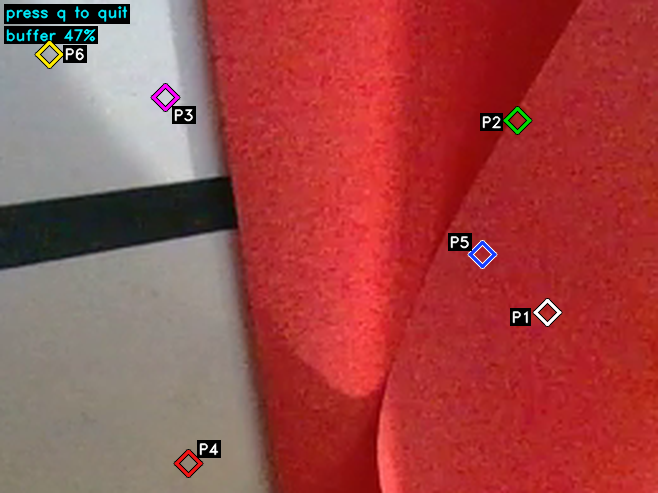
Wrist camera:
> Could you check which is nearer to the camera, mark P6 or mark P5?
mark P6
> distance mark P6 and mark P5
0.04 metres
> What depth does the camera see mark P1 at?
0.09 metres
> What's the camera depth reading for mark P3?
0.08 metres
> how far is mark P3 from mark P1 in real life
0.04 metres
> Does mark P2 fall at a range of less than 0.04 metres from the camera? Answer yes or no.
no
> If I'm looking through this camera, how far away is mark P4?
0.08 metres
